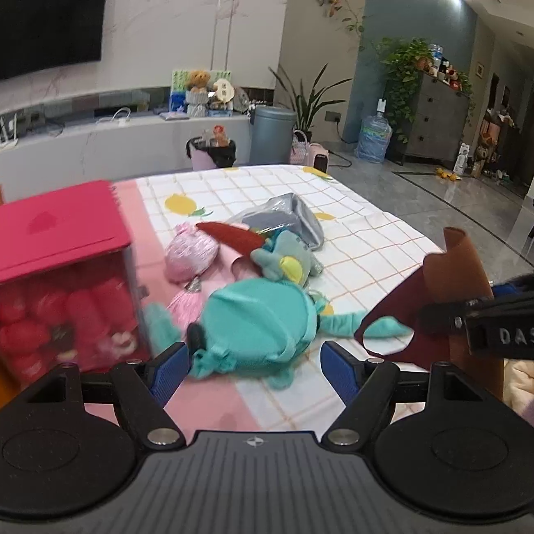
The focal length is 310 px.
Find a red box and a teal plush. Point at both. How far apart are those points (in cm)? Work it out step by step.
Red box: at (48, 280), depth ~ 15.5 cm
Teal plush: at (290, 260), depth ~ 30.0 cm
Gap in the image plane ~ 16.1 cm
Depth gap = 30.0 - 15.5 = 14.5 cm
Straight-line distance = sqrt(gap in the image plane**2 + depth gap**2) = sqrt(16.1**2 + 14.5**2) = 21.7 cm
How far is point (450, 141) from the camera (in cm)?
264.6
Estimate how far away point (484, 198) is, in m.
2.313
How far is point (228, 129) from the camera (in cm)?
162.7
